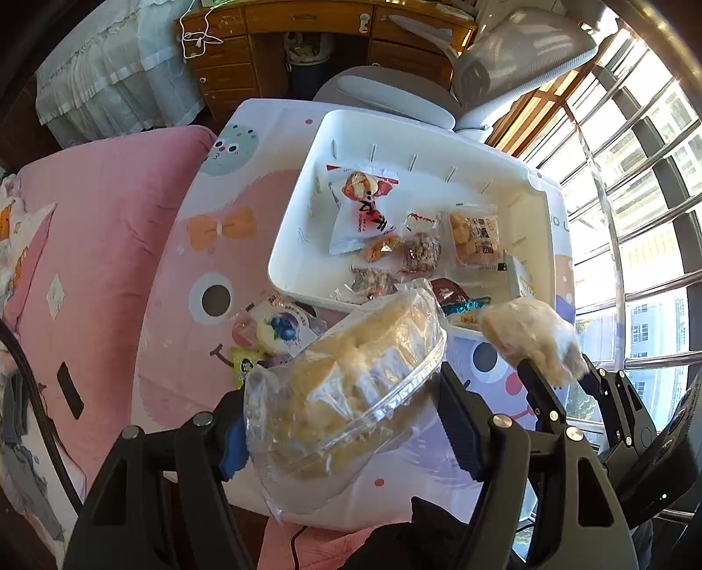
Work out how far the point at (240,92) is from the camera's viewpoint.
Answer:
About 0.939 m.
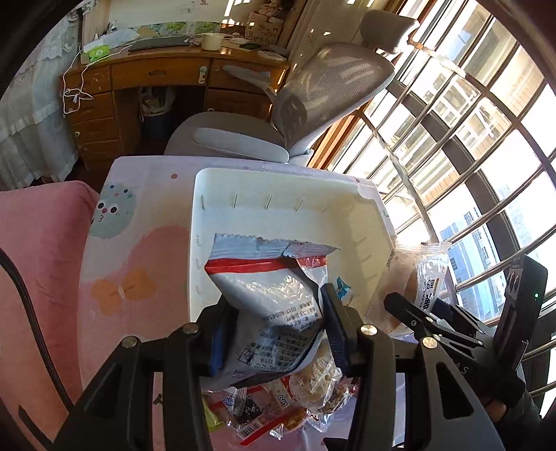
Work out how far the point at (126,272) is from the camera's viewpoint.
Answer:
About 0.261 m.
